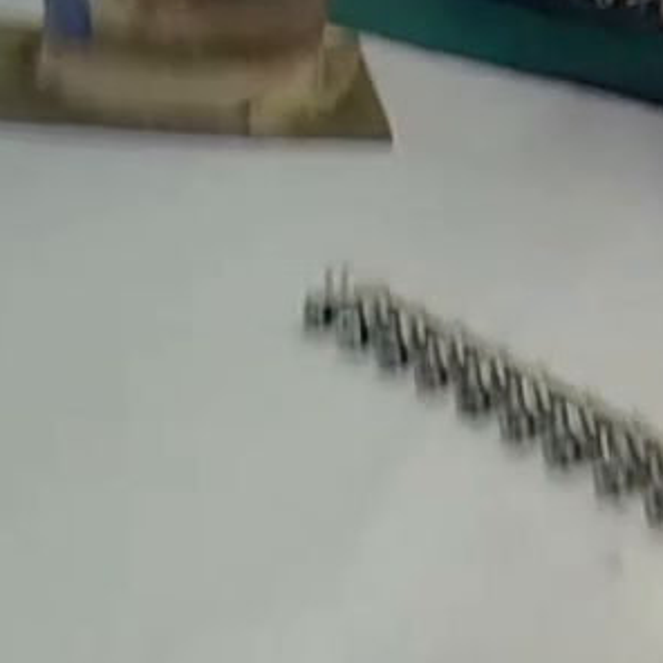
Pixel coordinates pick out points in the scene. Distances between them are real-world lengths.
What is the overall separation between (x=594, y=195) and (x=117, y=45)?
14.0 centimetres

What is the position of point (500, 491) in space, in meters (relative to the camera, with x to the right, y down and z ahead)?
(0.031, 0.030, 0.246)

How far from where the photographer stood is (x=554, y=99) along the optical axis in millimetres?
416

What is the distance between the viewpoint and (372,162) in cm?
37.5

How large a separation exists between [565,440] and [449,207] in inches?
5.41

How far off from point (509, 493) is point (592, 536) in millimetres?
18

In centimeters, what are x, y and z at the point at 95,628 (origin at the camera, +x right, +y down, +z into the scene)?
(-5.4, 6.8, 30.9)

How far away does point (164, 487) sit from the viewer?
1.021 feet

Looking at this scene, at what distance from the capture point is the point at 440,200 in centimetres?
37.1

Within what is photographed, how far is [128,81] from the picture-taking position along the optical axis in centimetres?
36.9

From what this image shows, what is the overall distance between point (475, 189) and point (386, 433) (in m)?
0.129

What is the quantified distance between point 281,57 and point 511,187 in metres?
0.075

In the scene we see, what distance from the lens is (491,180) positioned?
376 mm

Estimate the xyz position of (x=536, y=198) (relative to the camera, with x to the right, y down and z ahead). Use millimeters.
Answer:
(58, -38, 374)

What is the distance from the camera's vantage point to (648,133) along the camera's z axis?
39.8cm

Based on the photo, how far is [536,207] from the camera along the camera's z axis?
0.372 metres

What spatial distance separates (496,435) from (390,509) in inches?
1.02

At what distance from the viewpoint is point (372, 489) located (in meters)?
0.262
